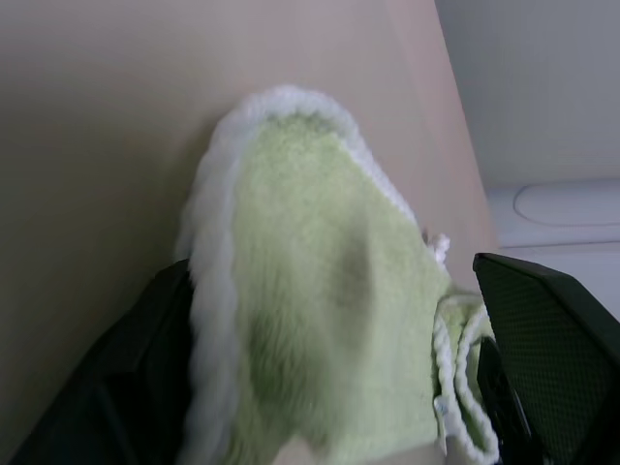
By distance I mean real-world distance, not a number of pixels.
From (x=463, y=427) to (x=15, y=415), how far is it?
21.3 centimetres

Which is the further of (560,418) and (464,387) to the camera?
(464,387)

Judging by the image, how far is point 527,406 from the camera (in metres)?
0.08

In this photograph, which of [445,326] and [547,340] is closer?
[547,340]

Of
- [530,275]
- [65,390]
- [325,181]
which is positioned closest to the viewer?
[65,390]

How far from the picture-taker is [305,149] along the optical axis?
0.10 m

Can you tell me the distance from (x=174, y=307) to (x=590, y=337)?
6.9 cm

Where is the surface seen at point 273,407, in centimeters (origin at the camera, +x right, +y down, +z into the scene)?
(-0.8, 3.7, 8.1)

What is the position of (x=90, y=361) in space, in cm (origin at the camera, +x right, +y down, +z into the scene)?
(-3.3, 2.0, 5.8)

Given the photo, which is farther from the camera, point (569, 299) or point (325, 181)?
point (325, 181)

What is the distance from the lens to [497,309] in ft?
0.30

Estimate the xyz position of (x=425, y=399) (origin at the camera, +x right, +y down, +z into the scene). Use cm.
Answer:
(5.8, 8.3, 19.1)

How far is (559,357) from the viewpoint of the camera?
0.225ft

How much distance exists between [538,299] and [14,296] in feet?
0.31

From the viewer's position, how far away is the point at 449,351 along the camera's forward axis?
21.3 cm

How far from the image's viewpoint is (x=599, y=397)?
0.06 meters

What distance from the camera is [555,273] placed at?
0.250 feet

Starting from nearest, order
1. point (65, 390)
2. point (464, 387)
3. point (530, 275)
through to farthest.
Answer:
point (65, 390) → point (530, 275) → point (464, 387)

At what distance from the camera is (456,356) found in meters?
0.22

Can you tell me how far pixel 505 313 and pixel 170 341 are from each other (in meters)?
0.07

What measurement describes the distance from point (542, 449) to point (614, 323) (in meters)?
0.03

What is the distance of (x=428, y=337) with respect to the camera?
0.20m
